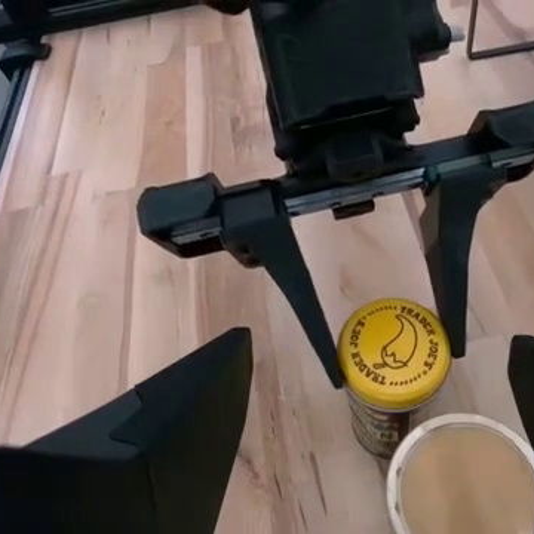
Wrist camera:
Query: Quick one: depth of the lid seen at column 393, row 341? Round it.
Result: 8 inches
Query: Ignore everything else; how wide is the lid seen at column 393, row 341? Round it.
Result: 2 inches
